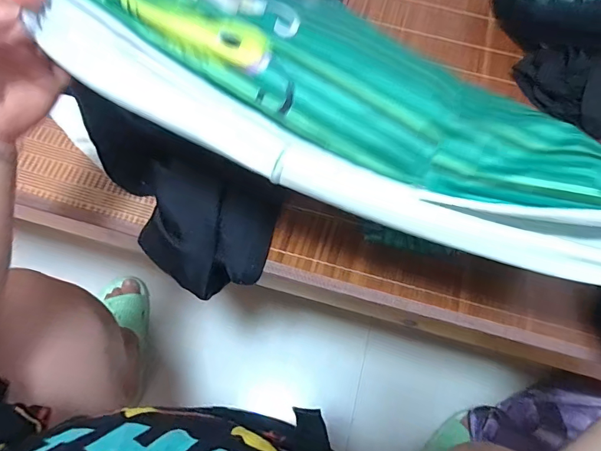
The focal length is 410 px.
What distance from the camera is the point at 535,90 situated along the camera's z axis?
0.574m

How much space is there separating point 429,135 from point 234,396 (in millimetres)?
716

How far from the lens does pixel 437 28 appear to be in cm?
66.4

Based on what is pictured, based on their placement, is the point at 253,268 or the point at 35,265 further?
the point at 35,265

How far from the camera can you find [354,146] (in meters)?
0.309

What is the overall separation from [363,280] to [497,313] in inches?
6.11

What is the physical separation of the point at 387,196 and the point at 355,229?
0.529ft

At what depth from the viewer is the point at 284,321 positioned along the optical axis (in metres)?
0.864

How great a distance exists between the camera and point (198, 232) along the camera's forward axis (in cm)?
47.5

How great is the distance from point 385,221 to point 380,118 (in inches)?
3.13

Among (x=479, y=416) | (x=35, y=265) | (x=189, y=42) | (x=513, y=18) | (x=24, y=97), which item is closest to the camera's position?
(x=189, y=42)

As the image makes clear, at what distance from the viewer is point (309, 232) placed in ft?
1.589

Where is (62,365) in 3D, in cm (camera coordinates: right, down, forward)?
(-22.5, 13.1, 42.7)

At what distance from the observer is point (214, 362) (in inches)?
33.92

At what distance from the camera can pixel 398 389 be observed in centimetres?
78.8

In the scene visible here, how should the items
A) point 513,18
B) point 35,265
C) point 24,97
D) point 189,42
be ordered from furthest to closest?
point 35,265 > point 513,18 > point 24,97 > point 189,42

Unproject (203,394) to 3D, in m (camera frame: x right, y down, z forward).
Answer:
(-0.185, 0.328, 0.854)

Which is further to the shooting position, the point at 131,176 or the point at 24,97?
the point at 131,176

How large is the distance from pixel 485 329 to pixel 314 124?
30.1cm

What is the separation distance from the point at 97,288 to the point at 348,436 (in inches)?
22.33

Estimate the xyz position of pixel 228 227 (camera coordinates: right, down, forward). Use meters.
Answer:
(-0.079, 0.001, 0.478)

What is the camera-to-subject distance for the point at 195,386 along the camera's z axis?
85.4cm

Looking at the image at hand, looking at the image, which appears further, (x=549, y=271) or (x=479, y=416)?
(x=479, y=416)
